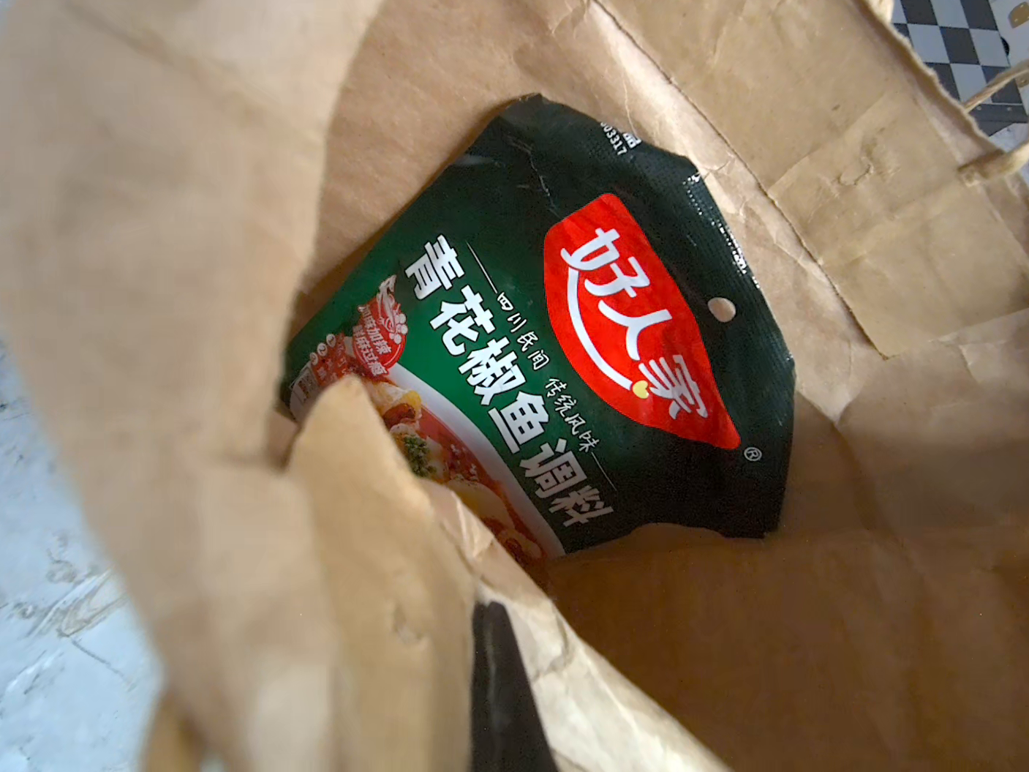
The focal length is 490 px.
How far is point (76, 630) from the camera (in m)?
0.292
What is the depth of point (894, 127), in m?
0.148
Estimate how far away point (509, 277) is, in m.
0.187
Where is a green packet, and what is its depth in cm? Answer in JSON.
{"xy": [553, 328], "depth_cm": 18.9}
